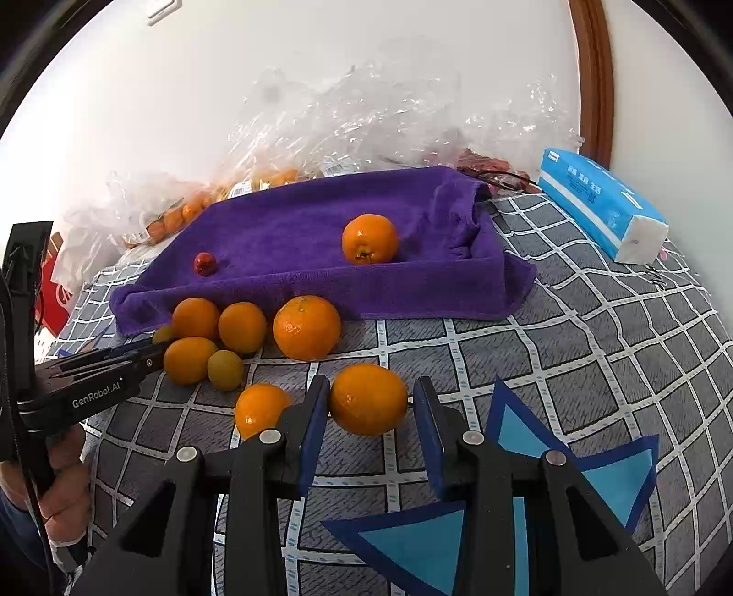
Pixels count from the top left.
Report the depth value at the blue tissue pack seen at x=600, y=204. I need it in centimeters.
18.6 cm.
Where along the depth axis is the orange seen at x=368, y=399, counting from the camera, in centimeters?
10.5 cm.
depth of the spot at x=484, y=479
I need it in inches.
2.3 in.
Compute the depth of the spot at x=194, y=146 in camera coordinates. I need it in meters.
0.398 m.
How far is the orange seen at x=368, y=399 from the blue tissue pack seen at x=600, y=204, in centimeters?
26.8 cm.
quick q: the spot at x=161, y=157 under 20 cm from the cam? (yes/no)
No.
